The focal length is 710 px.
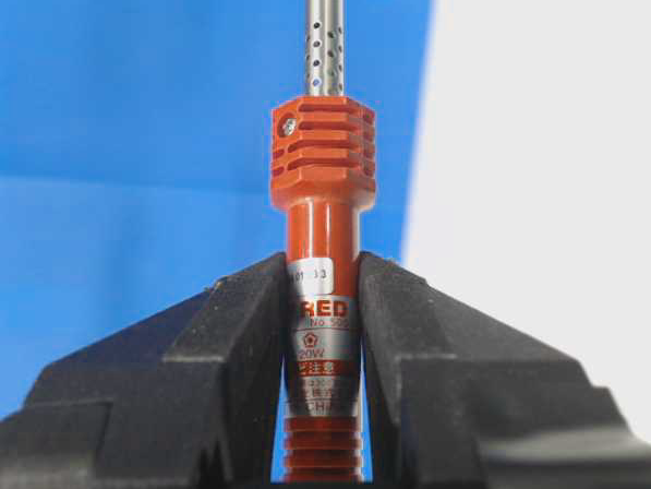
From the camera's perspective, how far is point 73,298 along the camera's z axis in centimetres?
27.6

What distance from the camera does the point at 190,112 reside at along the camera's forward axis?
282 mm

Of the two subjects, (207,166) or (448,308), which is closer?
(448,308)

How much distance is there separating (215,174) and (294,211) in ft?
0.427

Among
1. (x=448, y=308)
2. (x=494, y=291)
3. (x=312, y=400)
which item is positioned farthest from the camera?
(x=494, y=291)

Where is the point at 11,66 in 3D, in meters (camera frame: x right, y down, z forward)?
(-0.129, -0.073, 0.292)

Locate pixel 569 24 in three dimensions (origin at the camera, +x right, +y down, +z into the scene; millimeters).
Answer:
(94, -85, 273)

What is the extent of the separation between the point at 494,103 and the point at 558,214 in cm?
4.9

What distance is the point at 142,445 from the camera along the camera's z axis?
69 mm

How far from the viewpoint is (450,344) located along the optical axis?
0.090m

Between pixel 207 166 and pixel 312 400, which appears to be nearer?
pixel 312 400

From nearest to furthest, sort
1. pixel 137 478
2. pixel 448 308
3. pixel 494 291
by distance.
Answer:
pixel 137 478, pixel 448 308, pixel 494 291

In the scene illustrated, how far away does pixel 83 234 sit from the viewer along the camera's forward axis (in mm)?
280

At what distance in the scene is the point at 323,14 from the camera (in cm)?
16.0

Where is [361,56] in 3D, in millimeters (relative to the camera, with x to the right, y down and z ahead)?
(14, -74, 279)

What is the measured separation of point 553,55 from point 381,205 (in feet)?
0.288

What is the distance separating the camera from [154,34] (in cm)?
28.8

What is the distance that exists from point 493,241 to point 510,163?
31 millimetres

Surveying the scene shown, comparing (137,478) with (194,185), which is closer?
(137,478)

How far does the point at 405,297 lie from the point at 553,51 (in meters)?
0.193

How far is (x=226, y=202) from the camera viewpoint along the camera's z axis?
276mm

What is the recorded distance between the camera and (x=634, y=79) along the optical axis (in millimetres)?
268
